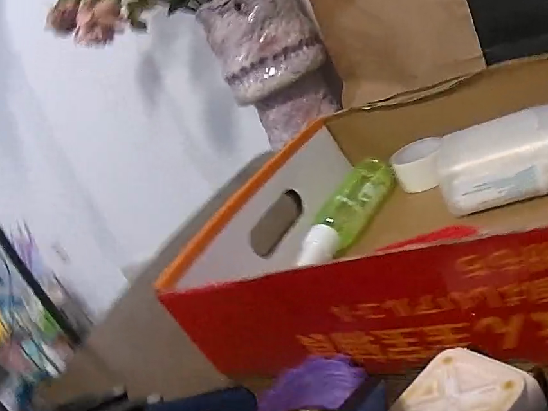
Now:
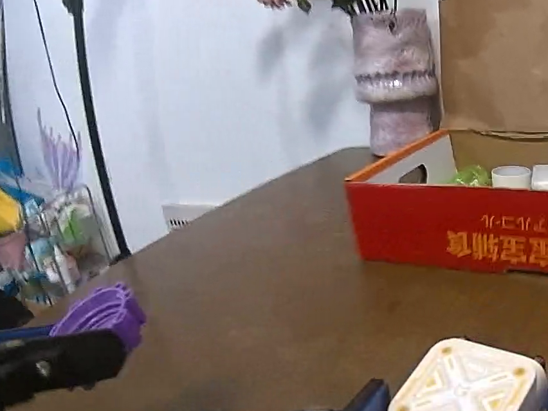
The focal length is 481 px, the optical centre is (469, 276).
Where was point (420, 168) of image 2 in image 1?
[288, 194]
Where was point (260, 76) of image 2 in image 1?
[150, 109]
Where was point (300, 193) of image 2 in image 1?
hidden
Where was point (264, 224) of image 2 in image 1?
[151, 319]
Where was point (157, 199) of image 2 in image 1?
[114, 264]
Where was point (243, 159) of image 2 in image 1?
[169, 199]
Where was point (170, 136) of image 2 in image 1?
[98, 200]
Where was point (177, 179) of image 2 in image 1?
[122, 239]
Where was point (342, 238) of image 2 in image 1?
hidden
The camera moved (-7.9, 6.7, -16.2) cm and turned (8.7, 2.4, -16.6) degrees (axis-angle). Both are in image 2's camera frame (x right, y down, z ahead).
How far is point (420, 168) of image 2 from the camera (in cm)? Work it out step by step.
Match in image 1: (288, 194)
Lens distortion: too large to triangulate
Depth by eye: about 50.2 cm
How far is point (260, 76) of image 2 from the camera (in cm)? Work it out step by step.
Match in image 1: (150, 109)
Lens distortion: too large to triangulate
Depth by eye: about 91.0 cm
